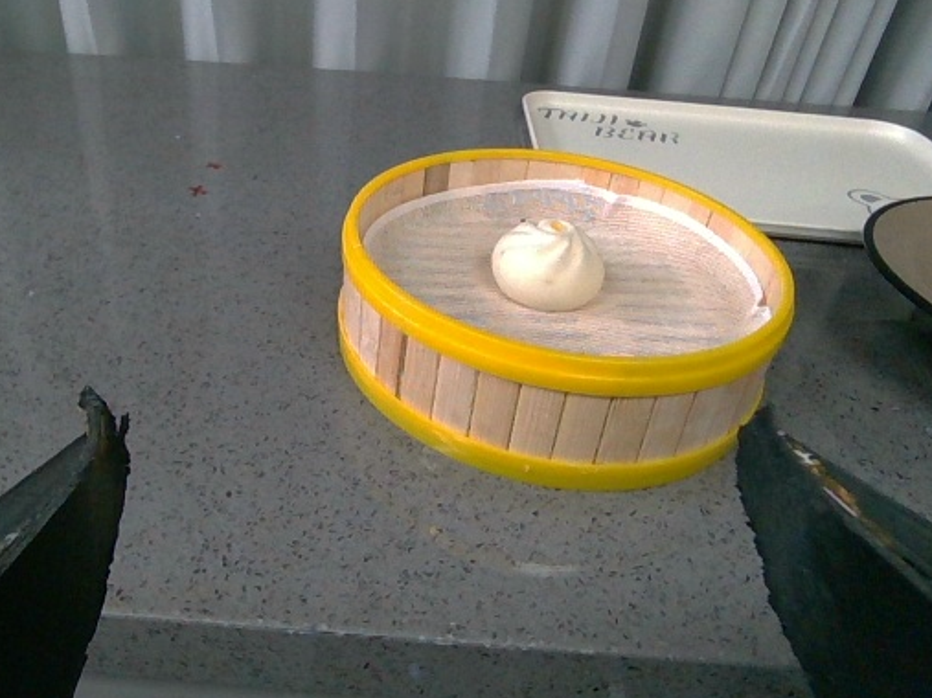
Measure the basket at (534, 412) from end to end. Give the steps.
Physical size ≈ 18.5 cm
Edges: (344, 277), (770, 362)
Size in the image = √((770 − 344)² + (362 − 277)²) = 434 px
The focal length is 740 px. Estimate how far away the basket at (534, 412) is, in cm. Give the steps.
Depth = focal length × physical size / size in the image = 740 × 18.5 / 434 = 31.5 cm
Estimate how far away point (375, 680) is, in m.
0.258
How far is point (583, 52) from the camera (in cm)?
78.5
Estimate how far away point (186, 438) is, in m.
0.324
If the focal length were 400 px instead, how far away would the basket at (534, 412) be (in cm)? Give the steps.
Depth = focal length × physical size / size in the image = 400 × 18.5 / 434 = 17.1 cm
